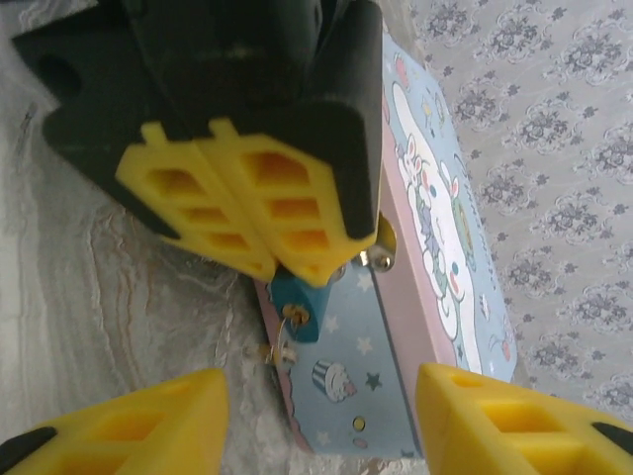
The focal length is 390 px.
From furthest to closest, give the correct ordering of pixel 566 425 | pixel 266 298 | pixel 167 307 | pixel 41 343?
pixel 266 298 > pixel 167 307 > pixel 41 343 > pixel 566 425

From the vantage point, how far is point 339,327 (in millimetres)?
146

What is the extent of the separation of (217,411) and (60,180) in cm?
9.6

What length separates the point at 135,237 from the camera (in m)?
0.143

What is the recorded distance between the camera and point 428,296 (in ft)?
0.449

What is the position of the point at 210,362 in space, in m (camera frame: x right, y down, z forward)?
(-0.044, 0.051, 0.155)

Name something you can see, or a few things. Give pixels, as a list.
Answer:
- tiny teal-blue padlock (298,302)

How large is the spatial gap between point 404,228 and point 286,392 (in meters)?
0.089

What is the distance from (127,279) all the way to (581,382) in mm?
533

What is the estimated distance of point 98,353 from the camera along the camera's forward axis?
12.4 centimetres

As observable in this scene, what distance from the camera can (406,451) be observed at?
5.43 inches

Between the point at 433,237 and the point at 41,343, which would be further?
the point at 433,237

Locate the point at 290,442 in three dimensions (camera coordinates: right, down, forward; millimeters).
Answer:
(-13, 95, 176)

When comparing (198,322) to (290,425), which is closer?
(198,322)

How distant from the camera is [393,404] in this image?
13.8 centimetres

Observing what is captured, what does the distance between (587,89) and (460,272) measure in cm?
35.8

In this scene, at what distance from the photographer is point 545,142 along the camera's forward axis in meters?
0.431

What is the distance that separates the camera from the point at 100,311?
0.128 m
